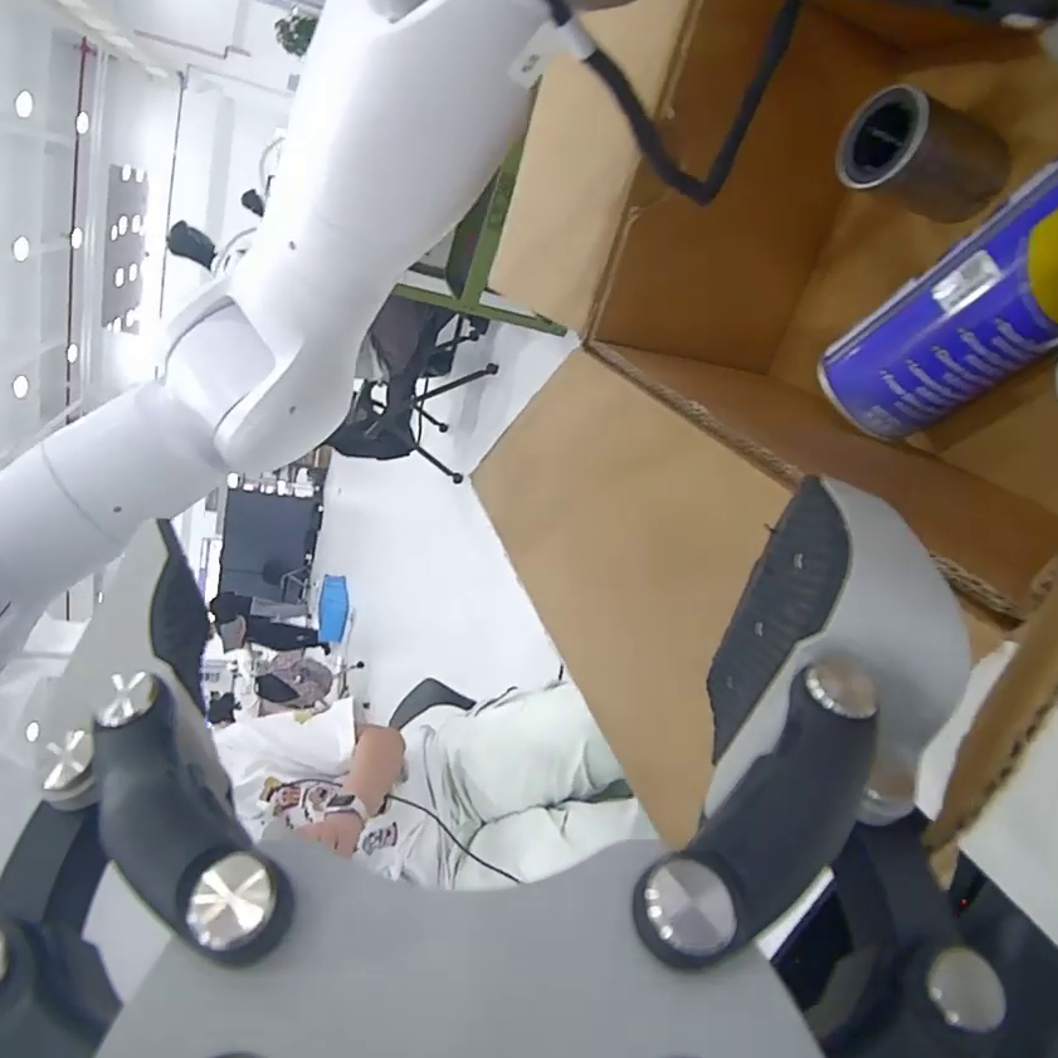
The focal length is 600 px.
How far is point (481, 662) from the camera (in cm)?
235.2
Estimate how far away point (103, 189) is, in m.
5.851
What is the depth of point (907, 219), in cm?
34.8
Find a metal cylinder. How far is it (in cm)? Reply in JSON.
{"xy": [942, 159], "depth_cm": 28.0}
